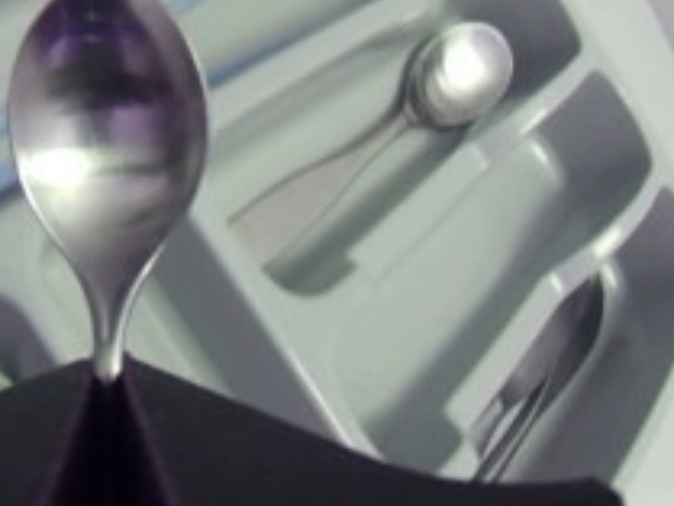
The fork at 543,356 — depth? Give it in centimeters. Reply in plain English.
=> Seen from the camera, the fork at 543,356 lies at a depth of 32.5 centimeters.
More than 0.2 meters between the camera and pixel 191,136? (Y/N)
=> N.
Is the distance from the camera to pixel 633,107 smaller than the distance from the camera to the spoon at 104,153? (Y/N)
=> N.
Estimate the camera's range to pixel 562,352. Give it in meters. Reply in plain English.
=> In camera coordinates, pixel 562,352 has a depth of 0.335 meters.
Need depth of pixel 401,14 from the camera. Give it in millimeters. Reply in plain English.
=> From where the picture was taken, pixel 401,14 is about 254 millimeters away.
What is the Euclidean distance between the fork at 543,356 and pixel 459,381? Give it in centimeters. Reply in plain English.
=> The actual distance between the fork at 543,356 and pixel 459,381 is close to 7.8 centimeters.
